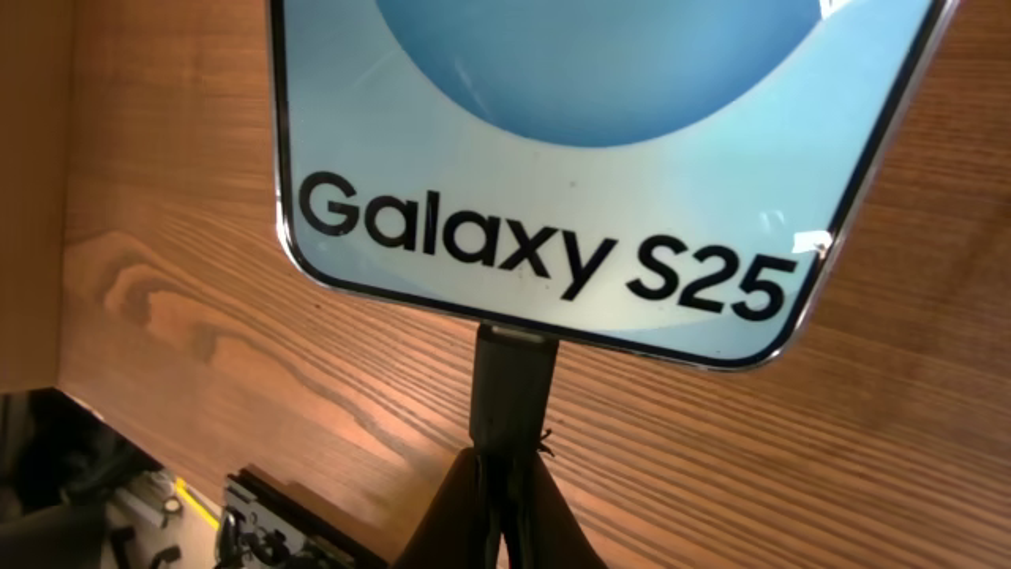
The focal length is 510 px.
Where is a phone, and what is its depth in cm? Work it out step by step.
Location: (577, 168)
Edge pixels: (277, 184), (868, 184)
Apparent size = 868 - 277 = 591 px
Real size ≈ 7.0 cm
Distance = focal length · real size / apparent size = 510 · 7.0 / 591 = 6.0 cm
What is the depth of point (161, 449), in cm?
56.7
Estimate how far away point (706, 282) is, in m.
0.061
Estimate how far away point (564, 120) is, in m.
0.059
